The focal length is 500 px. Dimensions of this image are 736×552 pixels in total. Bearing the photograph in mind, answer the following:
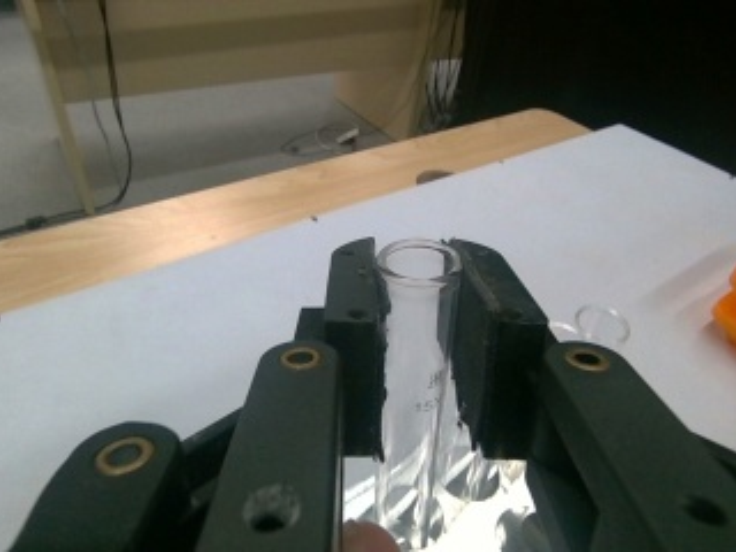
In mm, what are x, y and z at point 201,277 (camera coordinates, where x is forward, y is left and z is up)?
(304, 102, -1)

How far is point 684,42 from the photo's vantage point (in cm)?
103.5

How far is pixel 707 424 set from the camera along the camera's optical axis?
0.258 m

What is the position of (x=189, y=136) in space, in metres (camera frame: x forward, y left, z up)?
(1.836, 0.662, 0.515)

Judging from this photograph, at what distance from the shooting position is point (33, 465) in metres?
0.205

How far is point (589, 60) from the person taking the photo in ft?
4.041

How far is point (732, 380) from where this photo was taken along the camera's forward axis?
0.927 ft

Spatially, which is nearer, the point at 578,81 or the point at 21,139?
the point at 578,81

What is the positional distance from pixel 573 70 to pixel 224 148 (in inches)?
46.16

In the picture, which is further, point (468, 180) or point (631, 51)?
point (631, 51)

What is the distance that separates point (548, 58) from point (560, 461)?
143.8 centimetres

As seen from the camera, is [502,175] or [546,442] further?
[502,175]

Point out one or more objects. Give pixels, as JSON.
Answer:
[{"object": "clear glass test tube", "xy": [419, 334]}]

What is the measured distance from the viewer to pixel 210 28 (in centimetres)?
133.3

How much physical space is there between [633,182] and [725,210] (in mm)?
76

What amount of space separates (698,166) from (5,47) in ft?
10.184

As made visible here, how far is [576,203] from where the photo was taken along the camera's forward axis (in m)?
0.415

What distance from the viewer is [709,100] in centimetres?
101.8
